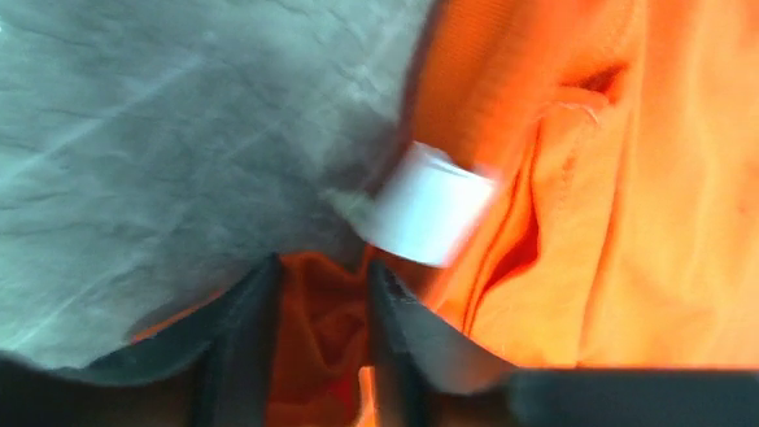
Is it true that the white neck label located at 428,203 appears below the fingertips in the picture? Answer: No.
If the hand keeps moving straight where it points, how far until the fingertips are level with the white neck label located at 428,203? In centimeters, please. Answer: 0.9 cm more.
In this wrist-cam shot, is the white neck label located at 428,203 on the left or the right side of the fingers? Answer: Easy: right.
